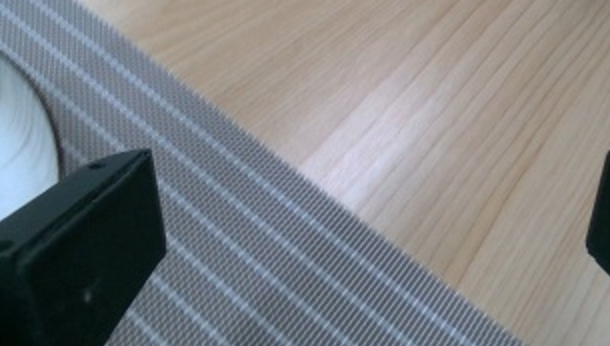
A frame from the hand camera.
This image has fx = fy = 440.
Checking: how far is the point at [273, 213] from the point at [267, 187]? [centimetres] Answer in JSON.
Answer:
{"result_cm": 1.1}
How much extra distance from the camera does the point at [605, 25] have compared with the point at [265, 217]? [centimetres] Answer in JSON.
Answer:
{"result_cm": 4.7}
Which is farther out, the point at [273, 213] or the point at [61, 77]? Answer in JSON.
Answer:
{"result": "point at [61, 77]"}
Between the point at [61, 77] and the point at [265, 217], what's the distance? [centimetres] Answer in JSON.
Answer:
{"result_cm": 11.0}
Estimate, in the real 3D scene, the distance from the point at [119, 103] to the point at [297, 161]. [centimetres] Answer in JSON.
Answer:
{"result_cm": 7.9}
